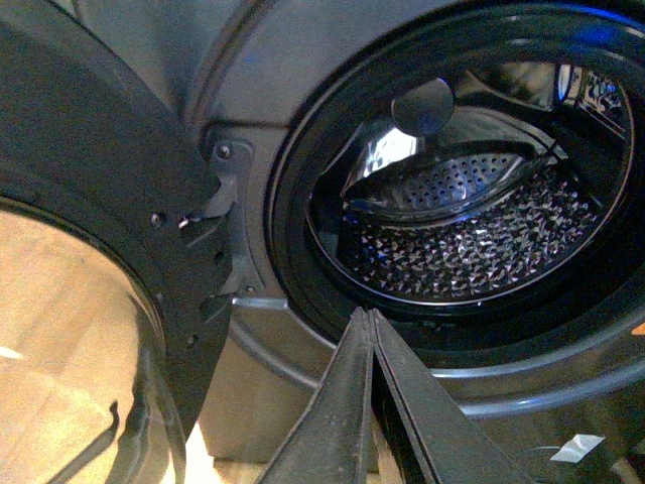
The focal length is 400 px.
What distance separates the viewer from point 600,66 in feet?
0.897

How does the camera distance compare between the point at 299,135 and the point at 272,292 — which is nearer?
the point at 299,135

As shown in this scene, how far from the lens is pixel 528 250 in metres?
0.538

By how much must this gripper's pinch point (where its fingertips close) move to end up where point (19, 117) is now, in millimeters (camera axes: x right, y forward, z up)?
(-140, 69, 74)

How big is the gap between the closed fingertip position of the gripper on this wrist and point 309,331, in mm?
341

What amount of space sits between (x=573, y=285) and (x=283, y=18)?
0.415 metres

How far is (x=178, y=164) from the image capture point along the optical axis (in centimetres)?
25.6

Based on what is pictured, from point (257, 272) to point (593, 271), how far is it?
1.194ft

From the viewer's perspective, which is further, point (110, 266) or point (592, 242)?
point (592, 242)

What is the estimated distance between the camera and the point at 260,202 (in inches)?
13.34

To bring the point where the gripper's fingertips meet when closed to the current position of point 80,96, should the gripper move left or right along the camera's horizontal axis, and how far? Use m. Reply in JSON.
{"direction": "left", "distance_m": 0.127}

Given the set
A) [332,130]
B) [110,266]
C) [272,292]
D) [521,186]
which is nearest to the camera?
[110,266]

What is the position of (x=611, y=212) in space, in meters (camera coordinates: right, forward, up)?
(0.316, 0.436, 0.039)

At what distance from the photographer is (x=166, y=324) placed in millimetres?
283

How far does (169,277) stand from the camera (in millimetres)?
277

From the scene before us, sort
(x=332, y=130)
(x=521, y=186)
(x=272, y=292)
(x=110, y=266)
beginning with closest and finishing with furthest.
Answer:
(x=110, y=266), (x=332, y=130), (x=272, y=292), (x=521, y=186)

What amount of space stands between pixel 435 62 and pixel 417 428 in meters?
0.255

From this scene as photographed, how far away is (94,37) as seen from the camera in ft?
0.663

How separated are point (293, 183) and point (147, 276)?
134mm

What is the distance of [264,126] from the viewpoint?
0.978ft

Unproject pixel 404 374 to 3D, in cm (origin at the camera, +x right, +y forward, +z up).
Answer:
(1.5, 7.5, -2.4)

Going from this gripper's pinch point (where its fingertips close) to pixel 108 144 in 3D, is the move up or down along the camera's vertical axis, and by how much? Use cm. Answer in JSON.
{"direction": "up", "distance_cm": 7.2}

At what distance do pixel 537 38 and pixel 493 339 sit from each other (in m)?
0.340

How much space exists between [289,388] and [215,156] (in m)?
0.304

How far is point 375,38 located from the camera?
255 millimetres

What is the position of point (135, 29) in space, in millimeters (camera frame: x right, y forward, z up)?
(-119, 254, 139)

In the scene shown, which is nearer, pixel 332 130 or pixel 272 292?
pixel 332 130
